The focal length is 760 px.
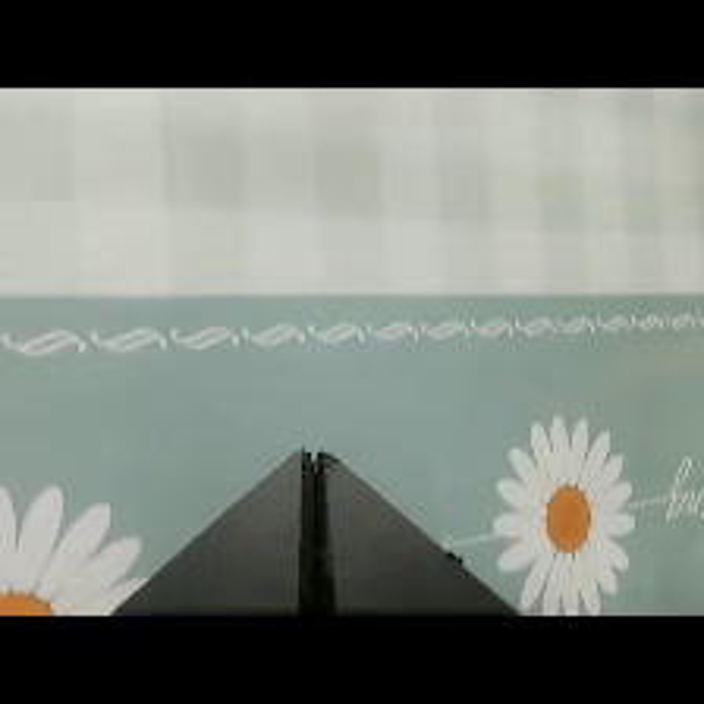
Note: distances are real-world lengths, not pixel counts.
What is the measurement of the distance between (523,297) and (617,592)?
19.6 centimetres

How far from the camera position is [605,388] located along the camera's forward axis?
1.584ft

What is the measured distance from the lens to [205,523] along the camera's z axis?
33.9 centimetres

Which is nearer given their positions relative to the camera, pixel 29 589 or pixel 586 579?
pixel 29 589

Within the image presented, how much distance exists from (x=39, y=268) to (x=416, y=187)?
20.6cm

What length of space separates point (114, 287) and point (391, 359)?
0.486 feet

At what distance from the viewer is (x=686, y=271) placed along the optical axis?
53.5 centimetres

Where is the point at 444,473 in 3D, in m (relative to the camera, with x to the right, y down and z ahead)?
(0.063, 0.059, 0.411)

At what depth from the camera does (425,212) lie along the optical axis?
0.417m

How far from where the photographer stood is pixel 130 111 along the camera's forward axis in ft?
1.098

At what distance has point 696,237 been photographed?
1.784 ft

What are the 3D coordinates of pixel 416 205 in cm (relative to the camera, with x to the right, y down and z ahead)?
(4.8, -8.7, 41.4)

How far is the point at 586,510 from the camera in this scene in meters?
0.465

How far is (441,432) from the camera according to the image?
0.412 metres

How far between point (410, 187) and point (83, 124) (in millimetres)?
175

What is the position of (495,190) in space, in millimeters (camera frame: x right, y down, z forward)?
(98, -103, 446)

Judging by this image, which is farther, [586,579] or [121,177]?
[586,579]

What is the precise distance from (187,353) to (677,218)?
1.244 ft

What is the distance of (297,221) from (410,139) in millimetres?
90

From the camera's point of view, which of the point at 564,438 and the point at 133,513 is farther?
the point at 564,438

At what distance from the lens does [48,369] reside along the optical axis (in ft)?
1.015
